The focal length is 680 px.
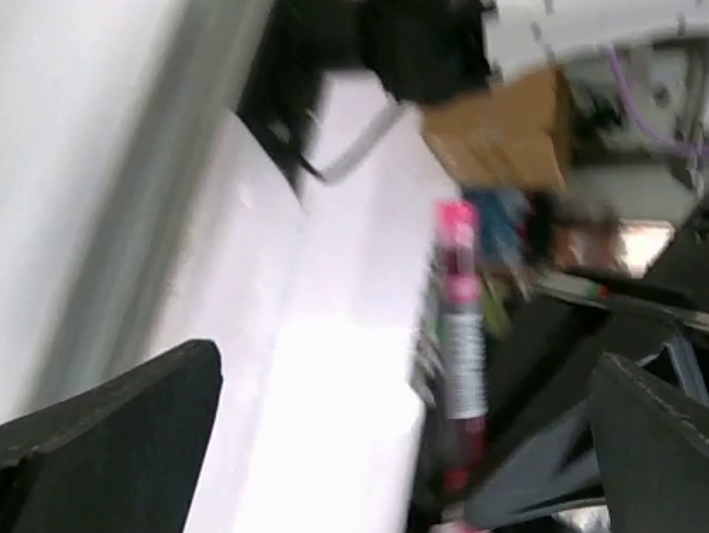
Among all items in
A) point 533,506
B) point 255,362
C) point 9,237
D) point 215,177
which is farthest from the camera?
point 255,362

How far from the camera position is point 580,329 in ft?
0.726

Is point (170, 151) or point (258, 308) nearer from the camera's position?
point (170, 151)

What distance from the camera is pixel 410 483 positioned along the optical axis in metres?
0.906

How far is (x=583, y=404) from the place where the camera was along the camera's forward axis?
193 millimetres

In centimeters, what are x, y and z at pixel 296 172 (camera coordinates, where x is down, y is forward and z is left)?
(-7.3, 54.2, 4.4)

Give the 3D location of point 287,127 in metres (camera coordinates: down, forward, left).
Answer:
(-0.104, 0.521, 0.049)

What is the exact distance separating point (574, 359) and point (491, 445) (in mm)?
37

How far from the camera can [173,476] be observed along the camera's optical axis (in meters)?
0.129

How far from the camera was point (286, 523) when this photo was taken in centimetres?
57.0

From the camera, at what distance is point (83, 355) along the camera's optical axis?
1.153 feet

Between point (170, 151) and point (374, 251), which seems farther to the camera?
point (374, 251)

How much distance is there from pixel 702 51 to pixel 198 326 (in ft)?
1.969

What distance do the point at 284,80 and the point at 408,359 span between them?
45.4cm

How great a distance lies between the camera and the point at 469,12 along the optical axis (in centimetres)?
44.1

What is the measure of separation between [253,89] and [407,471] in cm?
58.5

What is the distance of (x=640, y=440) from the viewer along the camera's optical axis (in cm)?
10.7

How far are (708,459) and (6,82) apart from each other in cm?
31.1

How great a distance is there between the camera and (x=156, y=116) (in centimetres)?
39.4

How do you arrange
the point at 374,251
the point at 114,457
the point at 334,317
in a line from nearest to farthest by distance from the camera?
the point at 114,457, the point at 334,317, the point at 374,251

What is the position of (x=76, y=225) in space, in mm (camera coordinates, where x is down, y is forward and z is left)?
(-19, 344, 133)

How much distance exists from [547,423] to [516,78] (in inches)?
26.31

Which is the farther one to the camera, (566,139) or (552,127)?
(566,139)
